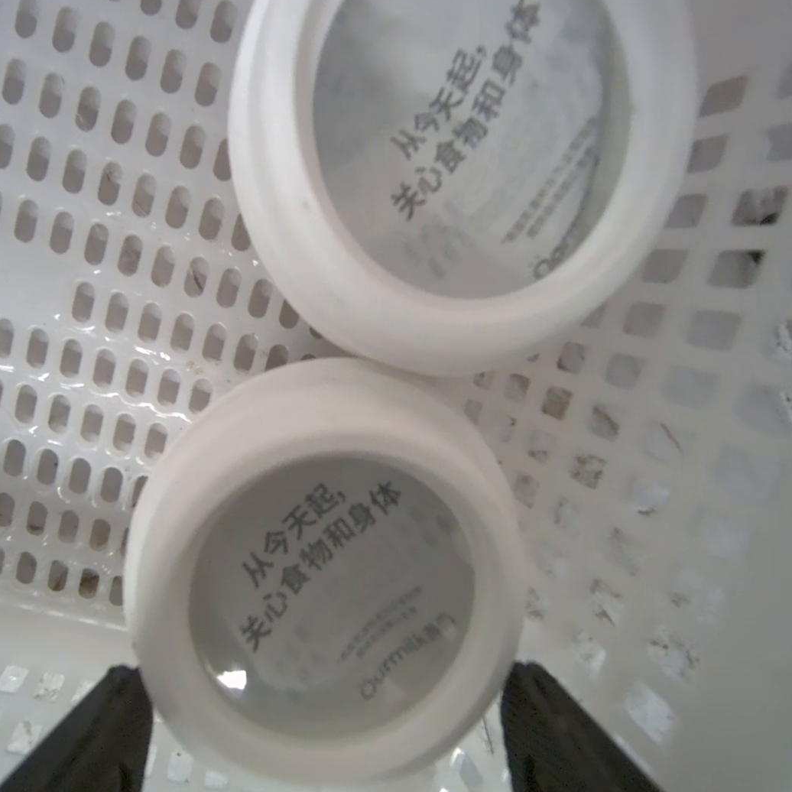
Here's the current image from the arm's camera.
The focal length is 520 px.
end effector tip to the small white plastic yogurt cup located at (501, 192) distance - 8.5 centimetres.
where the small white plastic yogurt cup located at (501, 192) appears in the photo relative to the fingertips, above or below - Above.
